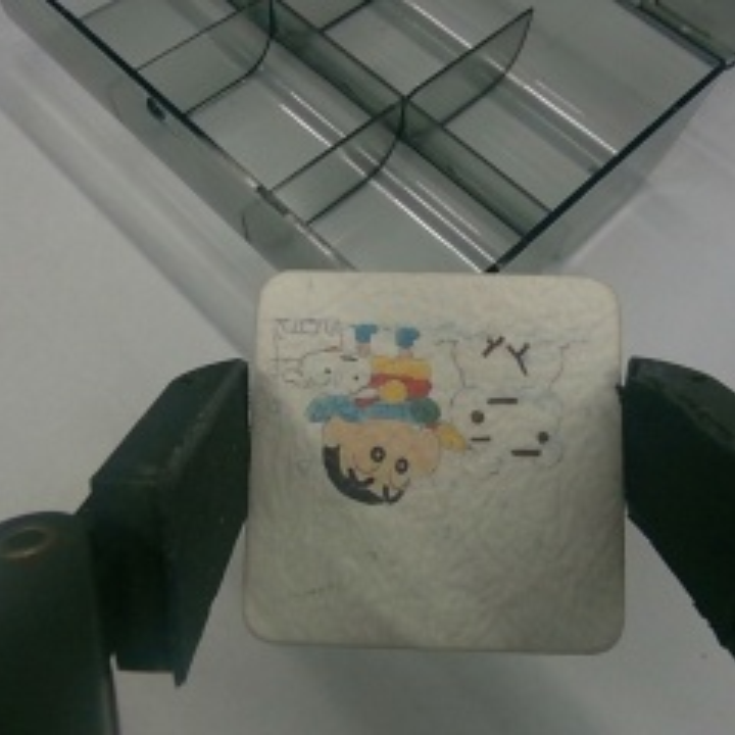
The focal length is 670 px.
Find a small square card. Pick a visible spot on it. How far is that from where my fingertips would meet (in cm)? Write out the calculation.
Where the fingertips would meet: at (431, 404), depth: about 11.2 cm
Small square card: at (436, 479), depth: about 9.3 cm
Ahead = object depth - fingertip depth = 9.3 - 11.2 = -1.9 cm
Right of the fingertips: about -0.1 cm
Down from the fingertips: about 0.9 cm
Total distance = sqrt(ahead^2 + right^2 + down^2) = sqrt((-1.9)^2 + (-0.1)^2 + 0.9^2) = 2.1 cm
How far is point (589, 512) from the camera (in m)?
0.092
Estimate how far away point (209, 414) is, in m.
0.080
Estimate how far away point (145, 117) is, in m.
0.185
